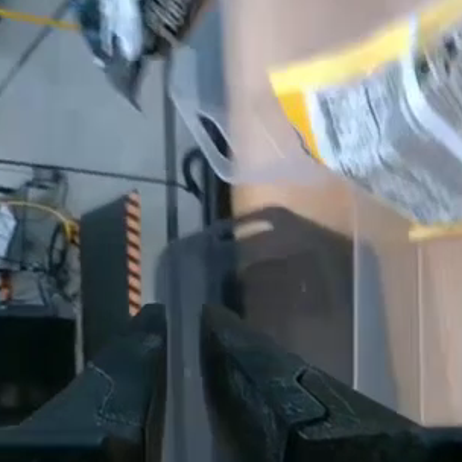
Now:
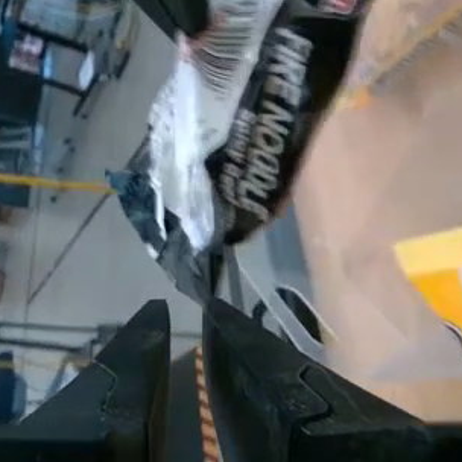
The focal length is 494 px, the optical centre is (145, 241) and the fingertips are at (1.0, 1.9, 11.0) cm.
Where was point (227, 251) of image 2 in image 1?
[145, 61]
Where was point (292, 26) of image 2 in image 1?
out of view
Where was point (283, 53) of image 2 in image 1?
out of view
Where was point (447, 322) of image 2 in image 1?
[293, 125]
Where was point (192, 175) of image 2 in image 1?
[131, 7]
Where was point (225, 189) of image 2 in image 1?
[151, 21]
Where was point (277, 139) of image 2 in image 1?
out of view
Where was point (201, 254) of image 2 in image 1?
[131, 65]
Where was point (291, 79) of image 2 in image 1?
out of view
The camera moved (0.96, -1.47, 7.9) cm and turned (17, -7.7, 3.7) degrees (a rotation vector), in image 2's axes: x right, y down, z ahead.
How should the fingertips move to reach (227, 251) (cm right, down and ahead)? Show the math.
Match in image 1: (145, 61)
Lens distortion: small
Corrected for the turn = (145, 61) rotated by (-17, 7.7, -3.7) degrees = (204, 213)
Disparity in y = 213 − 251 = -38 px
Pixels from centre = 213 − 241 = -28 px
Depth = (focal length × move down − pixels from centre × move ahead) / disparity = (494 × (-1.47) − (-28) × 7.9) / (-38) = (-726.18 − (-221.2)) / (-38) = -504.98 / (-38) = 13.3 cm
Right of the camera = (x − centre x) × depth / focal length = (227 − 145) × 13.3 / 494 = 2.2 cm
Down from the camera = (y − centre y) × depth / focal length = (251 − 241) × 13.3 / 494 = 0.3 cm
Offset = (right, down, depth) − fingertips = (2.2, 0.3, 13.3) − (1.0, 1.9, 11.0) = (1.2, -1.6, 2.3) cm
Between the fingers? no
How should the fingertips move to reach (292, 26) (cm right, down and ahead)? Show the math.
Match in image 1: out of view, so can't triangulate
Estimated depth ≈ 12.6 cm
Right of the camera = (x − centre x) × depth / focal length = (292 − 145) × 12.6 / 494 = 3.7 cm
Down from the camera = (y − centre y) × depth / focal length = (26 − 241) × 12.6 / 494 = -5.5 cm
Offset = (right, down, depth) − fingertips = (3.7, -5.5, 12.6) − (1.0, 1.9, 11.0) = (2.7, -7.4, 1.6) cm
Between the fingers? no
